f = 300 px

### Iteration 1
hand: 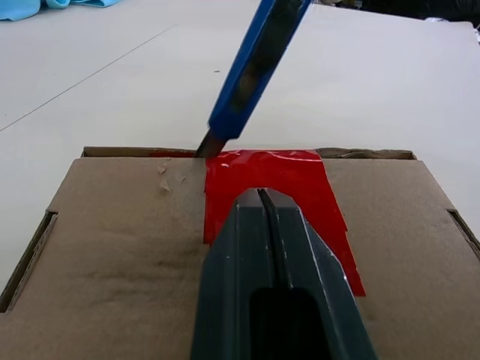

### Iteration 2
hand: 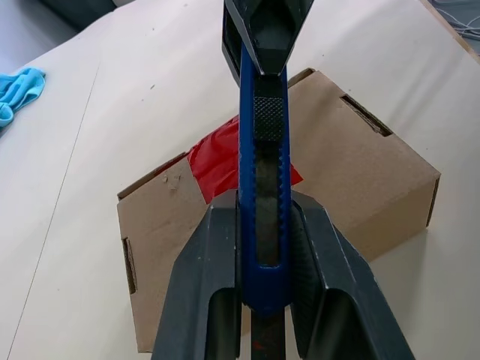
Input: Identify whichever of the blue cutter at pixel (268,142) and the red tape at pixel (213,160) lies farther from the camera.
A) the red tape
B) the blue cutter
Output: A) the red tape
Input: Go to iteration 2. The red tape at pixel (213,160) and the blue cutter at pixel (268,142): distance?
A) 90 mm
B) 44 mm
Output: A) 90 mm
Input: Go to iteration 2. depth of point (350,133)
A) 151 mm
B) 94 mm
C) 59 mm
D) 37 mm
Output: A) 151 mm
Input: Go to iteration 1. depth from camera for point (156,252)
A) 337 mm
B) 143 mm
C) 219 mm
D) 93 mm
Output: D) 93 mm
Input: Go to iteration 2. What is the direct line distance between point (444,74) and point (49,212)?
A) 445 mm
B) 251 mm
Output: A) 445 mm
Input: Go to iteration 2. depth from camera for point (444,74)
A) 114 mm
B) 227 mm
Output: B) 227 mm
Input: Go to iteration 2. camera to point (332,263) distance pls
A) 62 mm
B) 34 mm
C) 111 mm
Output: A) 62 mm
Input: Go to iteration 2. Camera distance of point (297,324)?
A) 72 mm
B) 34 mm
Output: A) 72 mm
